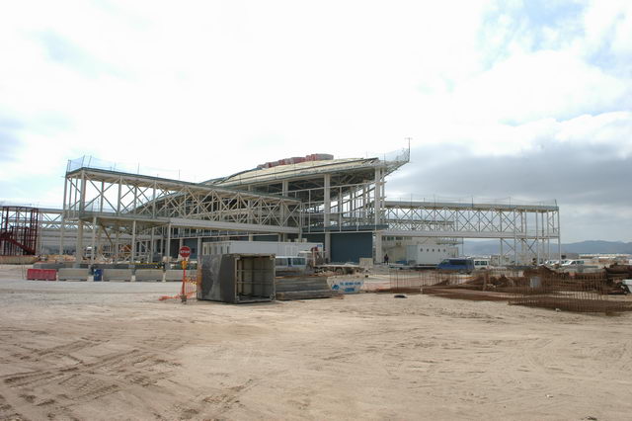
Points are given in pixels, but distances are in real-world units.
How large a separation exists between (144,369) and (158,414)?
2.38 m

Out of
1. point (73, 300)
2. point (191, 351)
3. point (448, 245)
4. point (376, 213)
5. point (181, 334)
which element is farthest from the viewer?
point (448, 245)

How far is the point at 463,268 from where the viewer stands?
53.1m

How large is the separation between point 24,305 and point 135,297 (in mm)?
5221

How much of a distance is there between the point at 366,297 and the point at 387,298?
1.33 m

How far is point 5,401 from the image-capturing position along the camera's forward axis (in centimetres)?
610

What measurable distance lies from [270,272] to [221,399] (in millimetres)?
15294

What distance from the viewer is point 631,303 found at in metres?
19.0

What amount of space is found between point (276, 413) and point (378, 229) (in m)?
48.6

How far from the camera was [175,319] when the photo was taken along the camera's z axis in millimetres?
14398

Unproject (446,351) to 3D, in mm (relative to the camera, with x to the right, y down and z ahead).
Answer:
(2961, 3185, 10016)

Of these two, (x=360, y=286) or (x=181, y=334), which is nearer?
(x=181, y=334)

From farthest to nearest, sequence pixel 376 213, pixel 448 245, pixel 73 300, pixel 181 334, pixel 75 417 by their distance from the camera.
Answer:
pixel 448 245, pixel 376 213, pixel 73 300, pixel 181 334, pixel 75 417

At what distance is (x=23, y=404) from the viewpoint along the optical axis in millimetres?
6016

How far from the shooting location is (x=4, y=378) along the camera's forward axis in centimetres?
718

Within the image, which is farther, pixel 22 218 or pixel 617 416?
pixel 22 218

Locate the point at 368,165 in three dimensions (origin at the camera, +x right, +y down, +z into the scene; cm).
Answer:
(648, -551, 5431)

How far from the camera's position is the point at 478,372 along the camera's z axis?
26.7 feet

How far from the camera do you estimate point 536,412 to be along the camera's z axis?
6.00 metres

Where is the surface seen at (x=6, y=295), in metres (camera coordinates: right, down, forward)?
(-14.60, 4.03, 20.88)

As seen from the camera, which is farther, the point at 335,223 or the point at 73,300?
the point at 335,223

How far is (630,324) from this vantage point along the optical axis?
573 inches

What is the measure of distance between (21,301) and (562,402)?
65.7ft
